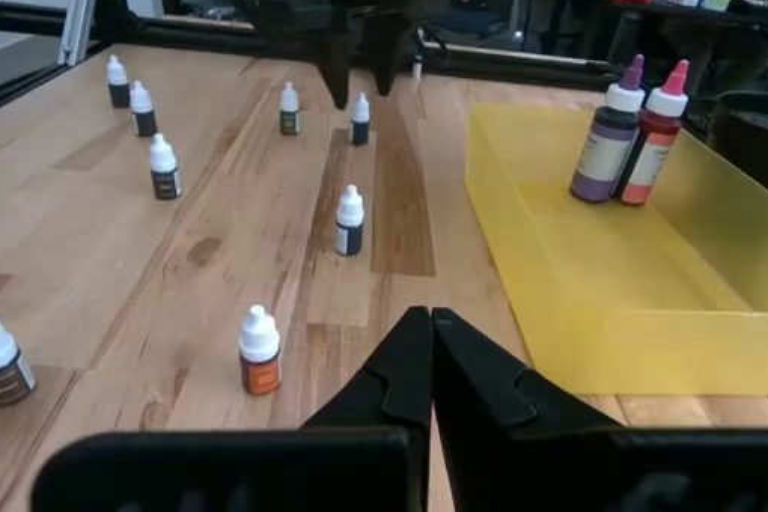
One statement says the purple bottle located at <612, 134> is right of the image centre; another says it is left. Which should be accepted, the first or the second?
the first
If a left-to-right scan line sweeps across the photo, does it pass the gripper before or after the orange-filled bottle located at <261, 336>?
after
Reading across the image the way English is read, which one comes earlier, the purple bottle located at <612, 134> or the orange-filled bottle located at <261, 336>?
the orange-filled bottle
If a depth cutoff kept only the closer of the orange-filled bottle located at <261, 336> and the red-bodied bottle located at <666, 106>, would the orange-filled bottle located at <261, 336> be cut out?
no
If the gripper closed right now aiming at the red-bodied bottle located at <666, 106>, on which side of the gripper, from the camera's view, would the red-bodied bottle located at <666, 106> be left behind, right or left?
right
